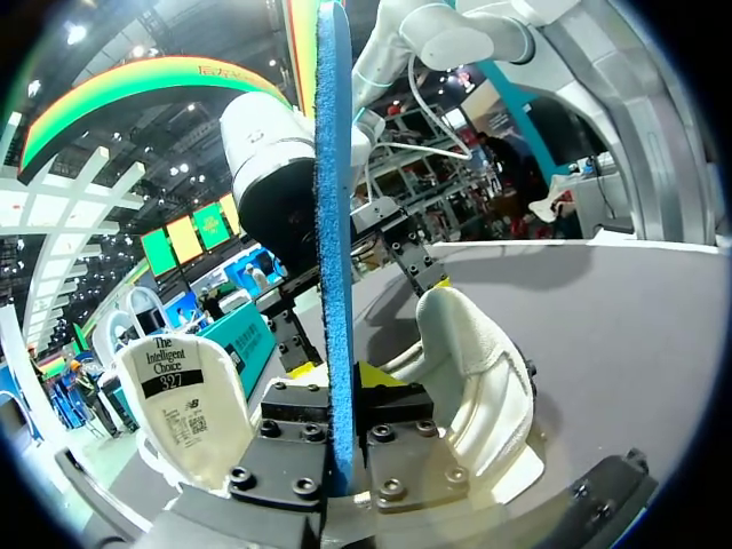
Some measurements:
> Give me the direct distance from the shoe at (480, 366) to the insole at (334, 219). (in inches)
3.4 in
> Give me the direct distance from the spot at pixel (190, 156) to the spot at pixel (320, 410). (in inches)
253.7 in
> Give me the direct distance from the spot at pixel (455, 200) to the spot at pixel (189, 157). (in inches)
227.1 in
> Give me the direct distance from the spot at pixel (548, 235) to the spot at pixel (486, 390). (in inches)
99.1 in
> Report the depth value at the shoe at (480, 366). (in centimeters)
9.2 cm
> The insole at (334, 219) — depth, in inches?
2.3 in
